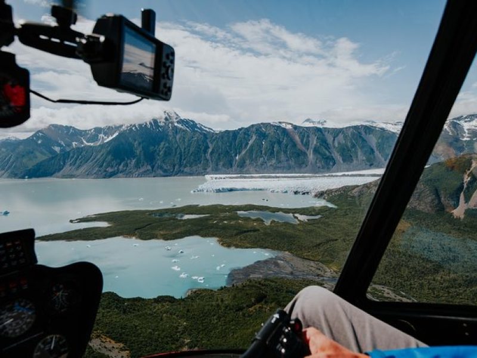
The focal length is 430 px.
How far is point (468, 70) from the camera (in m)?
0.866
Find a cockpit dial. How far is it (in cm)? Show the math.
Location: (62, 298)
Edges: (62, 283), (62, 312)
Size in the image = 312 - 283 = 29 px
Physical size ~ 5.7 cm
Depth = focal length * physical size / size in the image = 430 * 5.7 / 29 = 84.5 cm
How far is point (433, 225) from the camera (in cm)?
101.6
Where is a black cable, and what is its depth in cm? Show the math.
Location: (84, 101)
Edges: (30, 90), (143, 99)
Size in the image = sqrt((143 - 30)**2 + (99 - 90)**2) = 113 px
Physical size ~ 17.5 cm
Depth = focal length * physical size / size in the image = 430 * 17.5 / 113 = 66.6 cm
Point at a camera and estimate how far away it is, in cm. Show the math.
Location: (129, 58)
Edges: (89, 36), (171, 85)
Size in the image = sqrt((171 - 89)**2 + (85 - 36)**2) = 96 px
Physical size ~ 12.3 cm
Depth = focal length * physical size / size in the image = 430 * 12.3 / 96 = 55.1 cm
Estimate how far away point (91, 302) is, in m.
0.891
